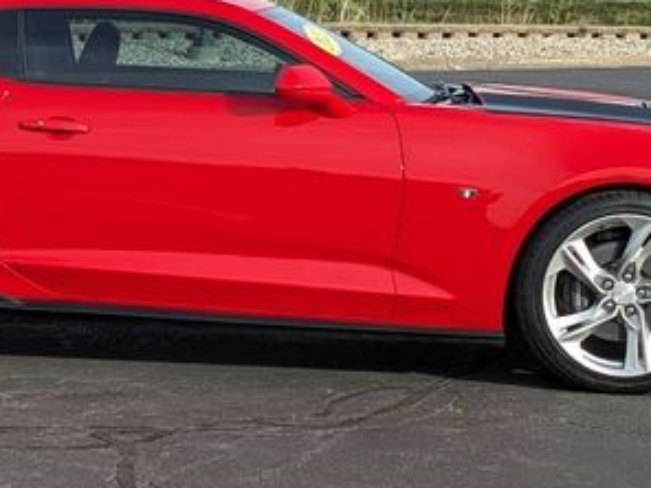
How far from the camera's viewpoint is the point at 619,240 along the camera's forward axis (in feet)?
20.7

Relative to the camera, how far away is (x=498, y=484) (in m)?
5.25

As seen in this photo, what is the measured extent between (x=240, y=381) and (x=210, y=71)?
1.17 m

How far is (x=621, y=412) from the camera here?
20.2 feet

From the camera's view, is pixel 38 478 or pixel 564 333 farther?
pixel 564 333

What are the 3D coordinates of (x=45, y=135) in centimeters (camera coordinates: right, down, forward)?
(-104, -40, 623)

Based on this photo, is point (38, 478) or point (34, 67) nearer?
point (38, 478)

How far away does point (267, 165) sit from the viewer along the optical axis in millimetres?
6170

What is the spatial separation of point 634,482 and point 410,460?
0.69 m

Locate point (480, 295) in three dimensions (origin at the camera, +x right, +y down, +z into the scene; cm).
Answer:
(56, 19, 625)

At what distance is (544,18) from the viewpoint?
1408 inches

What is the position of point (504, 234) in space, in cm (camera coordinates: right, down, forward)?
(65, -4, 621)

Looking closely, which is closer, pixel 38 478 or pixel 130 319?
pixel 38 478

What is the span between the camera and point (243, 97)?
627cm

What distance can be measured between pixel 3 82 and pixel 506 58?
2087 centimetres

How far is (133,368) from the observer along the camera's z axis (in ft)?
21.7

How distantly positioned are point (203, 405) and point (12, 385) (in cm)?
76

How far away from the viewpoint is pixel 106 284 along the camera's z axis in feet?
20.6

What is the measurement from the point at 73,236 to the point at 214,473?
1398mm

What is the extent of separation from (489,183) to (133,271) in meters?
1.34

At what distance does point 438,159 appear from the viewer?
244 inches
